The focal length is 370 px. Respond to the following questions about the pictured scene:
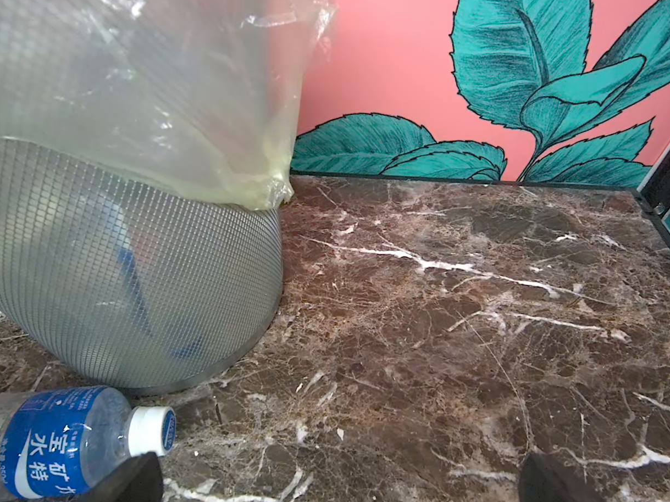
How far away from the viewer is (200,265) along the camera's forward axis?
24.1cm

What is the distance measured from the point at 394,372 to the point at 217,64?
0.257 meters

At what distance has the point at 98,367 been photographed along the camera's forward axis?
0.889ft

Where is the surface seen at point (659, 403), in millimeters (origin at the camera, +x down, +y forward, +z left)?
(118, 300, -268)

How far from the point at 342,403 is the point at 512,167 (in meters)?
0.406

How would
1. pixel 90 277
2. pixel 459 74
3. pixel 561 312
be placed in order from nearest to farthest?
pixel 90 277
pixel 561 312
pixel 459 74

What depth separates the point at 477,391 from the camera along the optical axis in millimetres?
307

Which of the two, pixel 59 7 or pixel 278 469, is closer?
pixel 59 7

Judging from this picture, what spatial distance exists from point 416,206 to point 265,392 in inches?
11.02

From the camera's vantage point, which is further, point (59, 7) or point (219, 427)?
point (219, 427)

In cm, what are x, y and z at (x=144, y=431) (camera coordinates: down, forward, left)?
(11.2, 24.2, 12.6)

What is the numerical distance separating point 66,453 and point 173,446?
2.93 inches

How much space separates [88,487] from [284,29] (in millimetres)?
275

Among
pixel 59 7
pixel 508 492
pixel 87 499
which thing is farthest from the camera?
pixel 508 492

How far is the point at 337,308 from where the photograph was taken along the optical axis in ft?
1.197

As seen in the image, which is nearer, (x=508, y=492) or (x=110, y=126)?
(x=110, y=126)

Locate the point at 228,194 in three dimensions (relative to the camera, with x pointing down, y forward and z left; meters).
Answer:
(-0.028, 0.199, 0.056)

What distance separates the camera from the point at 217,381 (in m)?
0.314

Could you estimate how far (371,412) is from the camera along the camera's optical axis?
0.969 ft

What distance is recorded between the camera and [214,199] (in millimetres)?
195

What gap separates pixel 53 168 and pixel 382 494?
0.266 m

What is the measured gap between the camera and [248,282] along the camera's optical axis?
0.293 m

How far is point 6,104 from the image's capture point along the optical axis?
12.7 centimetres
